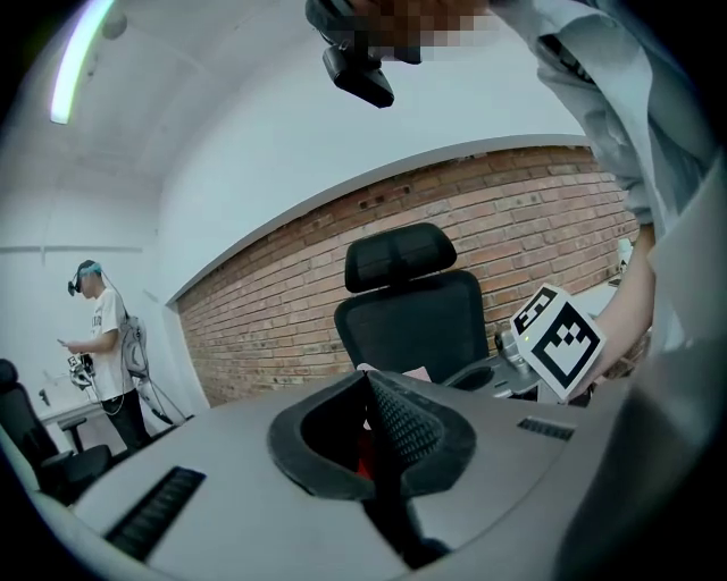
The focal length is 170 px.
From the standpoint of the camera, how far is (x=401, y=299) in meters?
0.589

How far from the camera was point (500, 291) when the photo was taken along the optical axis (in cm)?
56.5

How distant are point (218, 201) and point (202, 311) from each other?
980mm

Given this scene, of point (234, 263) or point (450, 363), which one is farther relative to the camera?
point (234, 263)

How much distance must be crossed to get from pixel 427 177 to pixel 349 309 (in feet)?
2.044

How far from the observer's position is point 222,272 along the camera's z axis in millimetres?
1045

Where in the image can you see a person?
[109, 342]

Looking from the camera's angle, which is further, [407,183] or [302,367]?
[302,367]

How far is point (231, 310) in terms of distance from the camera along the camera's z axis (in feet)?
3.394

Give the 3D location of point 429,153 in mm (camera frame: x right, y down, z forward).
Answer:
(248, -475, 498)

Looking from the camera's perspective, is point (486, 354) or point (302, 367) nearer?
point (486, 354)

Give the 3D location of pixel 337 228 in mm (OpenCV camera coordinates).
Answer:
(-102, -262, 751)

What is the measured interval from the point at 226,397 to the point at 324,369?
4.338 feet

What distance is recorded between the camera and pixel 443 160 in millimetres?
548

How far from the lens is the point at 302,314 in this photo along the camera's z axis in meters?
0.838

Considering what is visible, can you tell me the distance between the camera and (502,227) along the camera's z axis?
0.546m

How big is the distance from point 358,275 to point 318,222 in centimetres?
41.0

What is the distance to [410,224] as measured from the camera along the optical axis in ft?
2.156
